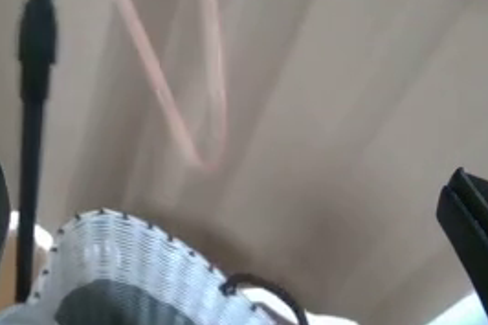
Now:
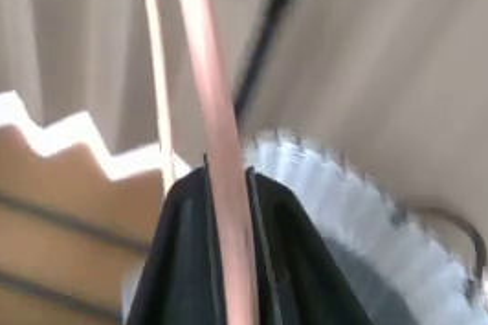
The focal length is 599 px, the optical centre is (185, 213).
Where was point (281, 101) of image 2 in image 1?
[129, 164]
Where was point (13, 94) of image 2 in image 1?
out of view
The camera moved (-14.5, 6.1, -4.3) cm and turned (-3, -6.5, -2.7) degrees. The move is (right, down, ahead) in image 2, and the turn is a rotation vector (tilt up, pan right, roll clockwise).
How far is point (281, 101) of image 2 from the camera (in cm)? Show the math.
Match in image 1: (129, 164)
Lens distortion: small
Corrected for the turn = (129, 164) rotated by (3, 6.5, 2.7) degrees = (200, 132)
Shift in x = 200 - 281 = -81 px
Pixels from centre = 200 - 185 = 15 px
Depth = (focal length × move right - pixels from centre × move ahead) / shift = (599 × (-14.5) - 15 × (-4.3)) / (-81) = (-8685.5 - (-64.5)) / (-81) = -8621 / (-81) = 106.4 cm
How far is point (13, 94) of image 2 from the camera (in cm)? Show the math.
Match in image 1: out of view, so can't triangulate
Depth by eye ≈ 125.1 cm
